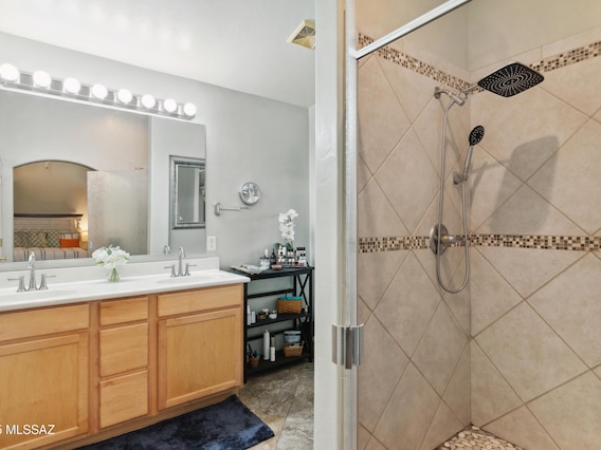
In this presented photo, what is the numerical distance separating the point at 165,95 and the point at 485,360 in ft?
8.97

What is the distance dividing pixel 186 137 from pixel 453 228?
2.12 metres

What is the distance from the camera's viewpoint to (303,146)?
3.40 m

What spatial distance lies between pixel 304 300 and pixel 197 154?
1578mm

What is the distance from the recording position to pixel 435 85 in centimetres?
142

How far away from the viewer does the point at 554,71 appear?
1.43 meters

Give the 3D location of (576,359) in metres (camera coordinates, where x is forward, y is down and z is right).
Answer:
(1.38, 0.54, 1.11)

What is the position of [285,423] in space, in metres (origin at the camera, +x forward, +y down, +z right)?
(2.13, 1.23, -0.09)

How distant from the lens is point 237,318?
2.40 m

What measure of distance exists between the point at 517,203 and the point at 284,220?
194 centimetres

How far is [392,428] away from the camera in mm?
1226

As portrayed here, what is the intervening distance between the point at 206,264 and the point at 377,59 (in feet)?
6.86

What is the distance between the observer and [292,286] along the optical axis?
3.24 m

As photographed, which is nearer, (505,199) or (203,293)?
(505,199)

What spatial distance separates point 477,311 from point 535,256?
365 millimetres

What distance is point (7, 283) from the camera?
2054mm

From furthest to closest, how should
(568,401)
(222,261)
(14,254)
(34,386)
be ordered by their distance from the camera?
(222,261) → (14,254) → (34,386) → (568,401)

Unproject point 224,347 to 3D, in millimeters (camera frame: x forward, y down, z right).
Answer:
(2325, 825, -510)

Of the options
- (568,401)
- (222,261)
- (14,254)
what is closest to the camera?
(568,401)

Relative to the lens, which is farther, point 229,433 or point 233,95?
point 233,95

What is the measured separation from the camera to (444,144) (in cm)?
148

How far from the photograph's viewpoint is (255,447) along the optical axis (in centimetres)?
190

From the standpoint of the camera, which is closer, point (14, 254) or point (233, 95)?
point (14, 254)
